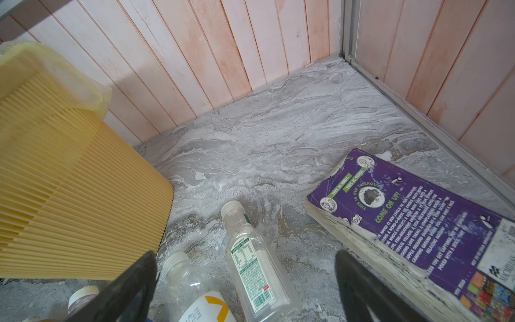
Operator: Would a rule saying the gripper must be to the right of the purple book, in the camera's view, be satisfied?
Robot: no
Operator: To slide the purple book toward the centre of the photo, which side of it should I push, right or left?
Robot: right
